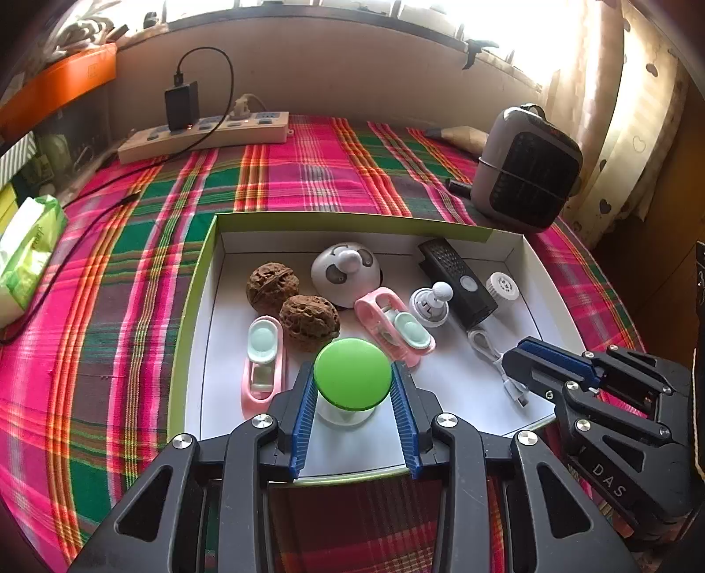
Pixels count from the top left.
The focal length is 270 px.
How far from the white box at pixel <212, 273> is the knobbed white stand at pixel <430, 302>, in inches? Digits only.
5.1
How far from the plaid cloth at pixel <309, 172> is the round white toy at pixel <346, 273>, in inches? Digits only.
6.3
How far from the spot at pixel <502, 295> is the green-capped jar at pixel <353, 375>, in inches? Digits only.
5.1
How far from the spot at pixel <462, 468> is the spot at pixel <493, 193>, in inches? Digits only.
10.5
